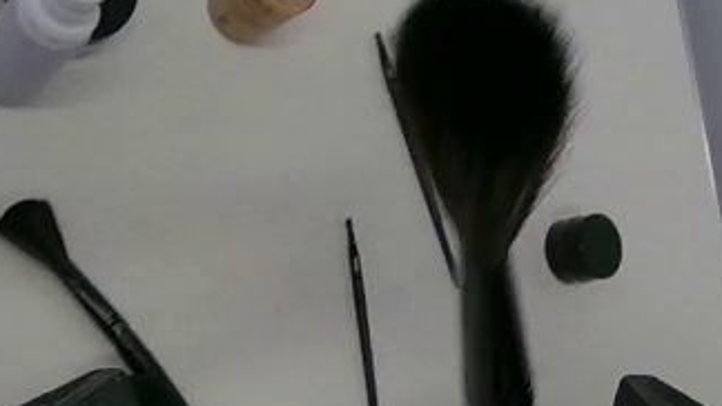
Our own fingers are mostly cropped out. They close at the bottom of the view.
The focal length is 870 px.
Question: Which is closer to the manipulator's fingertips, the small bottle seen at 45,25 or the black fan brush seen at 482,52? Reply in plain English.
Answer: It's the black fan brush that's closer.

